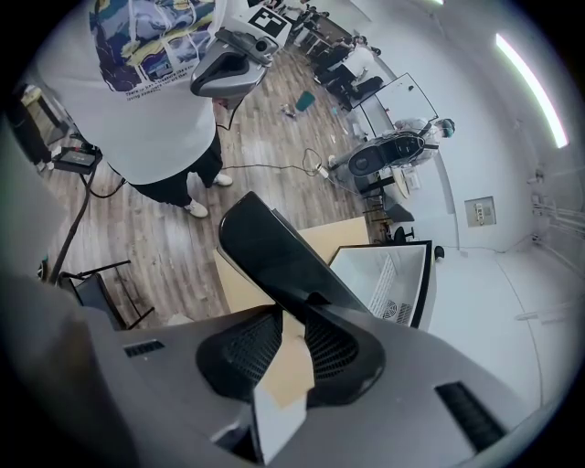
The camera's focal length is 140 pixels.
When point (226, 162) and point (415, 182) are compared by camera distance, the farther is point (415, 182).
Going straight from point (226, 162) to point (232, 200) covers 0.41 metres.
Of the two, point (396, 188) and point (232, 200), the one nearest the camera is point (232, 200).
Of point (275, 150) and point (332, 141), the more distant from the viewpoint is point (332, 141).
Point (317, 167) appears at a camera distance of 1.82 metres.
Between point (332, 141) and point (415, 182), the distance is 1.54 metres.
